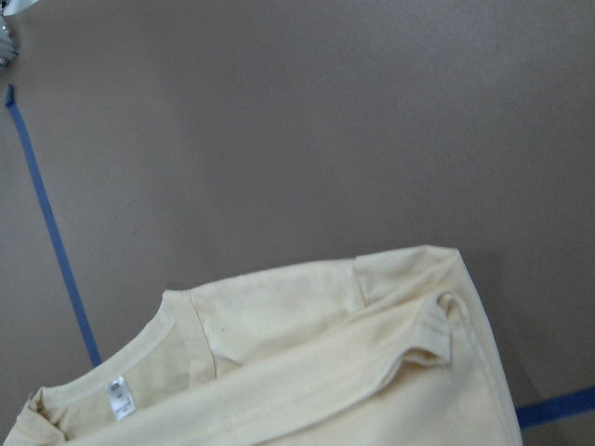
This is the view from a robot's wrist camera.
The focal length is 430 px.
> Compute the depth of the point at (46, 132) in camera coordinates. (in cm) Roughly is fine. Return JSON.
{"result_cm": 34}
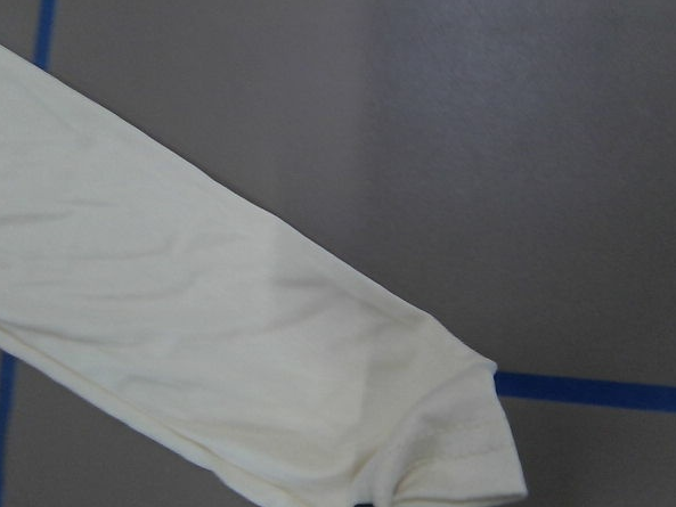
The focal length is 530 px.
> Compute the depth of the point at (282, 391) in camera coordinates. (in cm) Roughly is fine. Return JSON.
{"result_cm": 23}
